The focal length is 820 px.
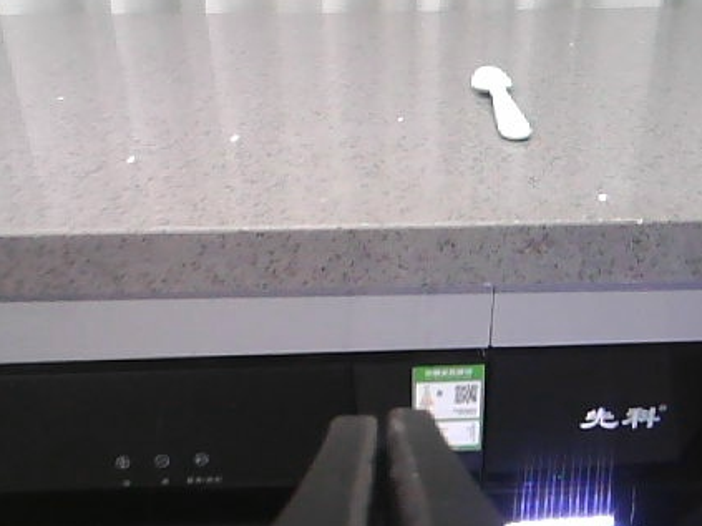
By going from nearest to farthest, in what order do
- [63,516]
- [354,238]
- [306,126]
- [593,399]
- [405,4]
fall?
[354,238] < [593,399] < [63,516] < [306,126] < [405,4]

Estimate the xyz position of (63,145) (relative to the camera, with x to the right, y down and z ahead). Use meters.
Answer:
(-0.198, -0.081, 0.579)

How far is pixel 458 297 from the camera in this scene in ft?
1.567

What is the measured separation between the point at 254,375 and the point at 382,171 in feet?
0.490

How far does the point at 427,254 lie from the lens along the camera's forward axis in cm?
45.2

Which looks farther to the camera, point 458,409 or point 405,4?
point 405,4

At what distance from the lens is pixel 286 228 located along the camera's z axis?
0.448 m

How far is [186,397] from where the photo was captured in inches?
19.89

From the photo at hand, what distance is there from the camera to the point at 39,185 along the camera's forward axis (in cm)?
51.2

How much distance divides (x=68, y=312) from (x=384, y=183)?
198 mm

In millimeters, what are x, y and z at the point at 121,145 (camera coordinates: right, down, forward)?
(-158, -81, 576)

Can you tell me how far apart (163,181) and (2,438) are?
0.607 feet

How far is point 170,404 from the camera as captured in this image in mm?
507

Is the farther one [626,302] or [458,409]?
[458,409]

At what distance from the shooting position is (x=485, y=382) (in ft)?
1.670

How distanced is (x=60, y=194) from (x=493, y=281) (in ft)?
0.852

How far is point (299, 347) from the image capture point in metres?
0.492

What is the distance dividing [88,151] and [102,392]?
168mm

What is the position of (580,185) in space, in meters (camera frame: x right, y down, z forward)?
(0.137, -0.047, 0.493)

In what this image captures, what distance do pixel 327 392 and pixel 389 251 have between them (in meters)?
0.108

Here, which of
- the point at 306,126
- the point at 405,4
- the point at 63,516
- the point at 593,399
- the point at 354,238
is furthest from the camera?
the point at 405,4

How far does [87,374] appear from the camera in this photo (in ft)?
1.628
